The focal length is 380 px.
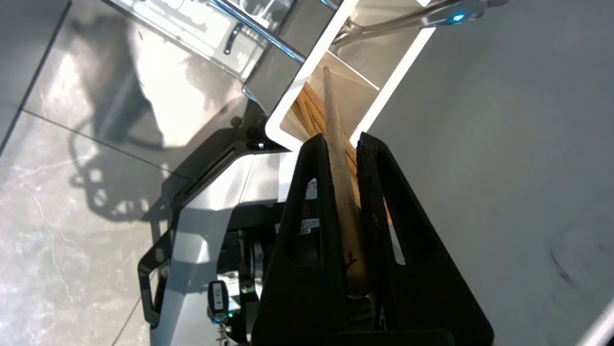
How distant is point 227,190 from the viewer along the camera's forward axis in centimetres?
67.5

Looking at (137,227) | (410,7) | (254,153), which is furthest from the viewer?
(137,227)

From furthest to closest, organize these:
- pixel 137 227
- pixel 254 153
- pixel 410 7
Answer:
pixel 137 227, pixel 254 153, pixel 410 7

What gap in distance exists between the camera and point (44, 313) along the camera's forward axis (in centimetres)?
94.6

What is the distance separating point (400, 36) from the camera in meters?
0.324

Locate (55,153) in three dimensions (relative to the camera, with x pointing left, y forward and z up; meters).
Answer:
(0.533, 0.807, 0.042)

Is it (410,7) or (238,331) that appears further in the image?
(238,331)

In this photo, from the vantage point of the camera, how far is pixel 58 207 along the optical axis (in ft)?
2.807

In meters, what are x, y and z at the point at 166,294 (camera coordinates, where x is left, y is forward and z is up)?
(0.269, 0.731, -0.231)

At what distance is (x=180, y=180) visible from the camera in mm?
917

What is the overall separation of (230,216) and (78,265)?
49.6 centimetres

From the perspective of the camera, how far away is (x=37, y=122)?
0.771m

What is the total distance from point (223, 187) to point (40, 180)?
0.451m

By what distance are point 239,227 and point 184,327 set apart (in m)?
0.234

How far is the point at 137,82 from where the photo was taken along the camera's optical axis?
0.801 meters

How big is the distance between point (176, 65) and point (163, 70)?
0.097ft

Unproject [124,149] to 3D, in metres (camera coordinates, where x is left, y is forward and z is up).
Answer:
(0.406, 0.850, 0.053)

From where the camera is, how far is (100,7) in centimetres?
71.3

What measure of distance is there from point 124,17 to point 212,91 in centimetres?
22.2

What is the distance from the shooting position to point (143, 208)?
3.008 ft

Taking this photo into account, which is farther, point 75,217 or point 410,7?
point 75,217

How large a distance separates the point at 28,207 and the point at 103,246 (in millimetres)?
179

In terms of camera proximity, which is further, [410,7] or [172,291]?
[172,291]
